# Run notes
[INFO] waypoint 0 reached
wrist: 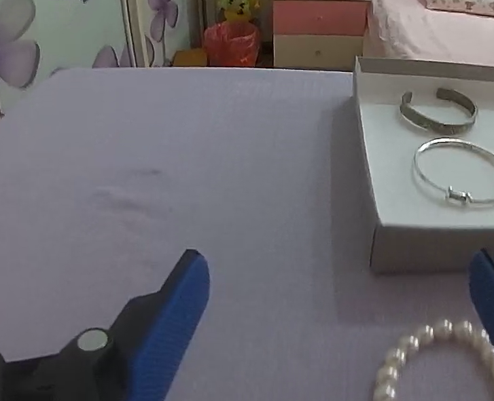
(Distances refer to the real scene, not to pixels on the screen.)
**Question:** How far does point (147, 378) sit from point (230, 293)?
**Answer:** 5.1 in.

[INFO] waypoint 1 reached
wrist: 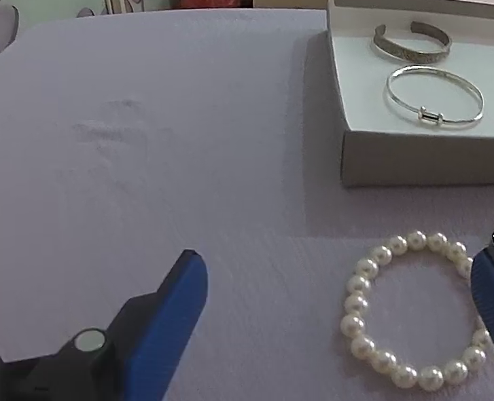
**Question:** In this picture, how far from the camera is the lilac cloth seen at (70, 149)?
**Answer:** 9.9 in.

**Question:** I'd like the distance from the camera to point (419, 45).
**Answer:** 12.2 in.

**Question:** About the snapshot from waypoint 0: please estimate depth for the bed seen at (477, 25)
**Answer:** 53.1 in.

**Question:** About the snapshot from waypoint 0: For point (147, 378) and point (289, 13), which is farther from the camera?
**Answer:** Point (289, 13).

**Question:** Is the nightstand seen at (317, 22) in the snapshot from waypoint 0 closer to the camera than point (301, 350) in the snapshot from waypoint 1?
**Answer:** Nope.

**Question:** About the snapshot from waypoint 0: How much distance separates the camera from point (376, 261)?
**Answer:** 7.8 in.

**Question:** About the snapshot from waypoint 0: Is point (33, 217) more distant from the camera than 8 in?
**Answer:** Yep.

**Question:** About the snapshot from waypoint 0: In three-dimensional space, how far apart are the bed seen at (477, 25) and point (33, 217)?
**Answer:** 65.2 in.

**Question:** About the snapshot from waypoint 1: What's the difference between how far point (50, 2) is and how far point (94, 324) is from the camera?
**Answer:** 32.6 in.

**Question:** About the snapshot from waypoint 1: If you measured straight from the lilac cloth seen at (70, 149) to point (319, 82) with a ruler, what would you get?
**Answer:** 6.9 in.

